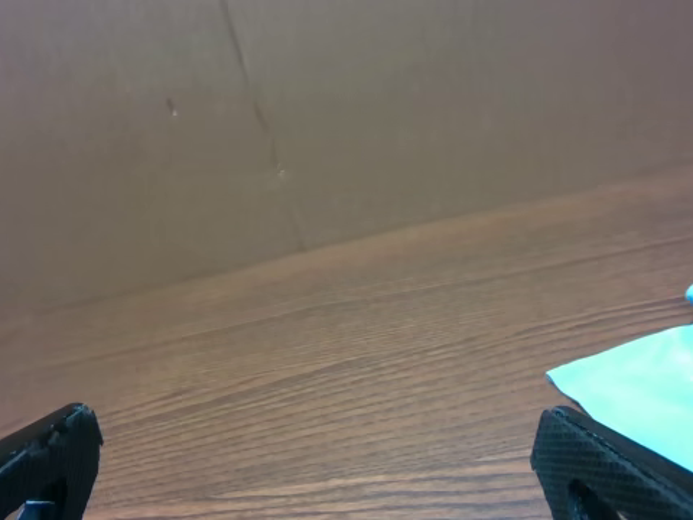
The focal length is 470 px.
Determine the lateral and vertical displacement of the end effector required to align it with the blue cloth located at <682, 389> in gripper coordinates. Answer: Right by 22.7 centimetres, down by 12.4 centimetres.
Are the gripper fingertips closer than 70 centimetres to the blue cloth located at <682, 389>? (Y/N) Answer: Y.
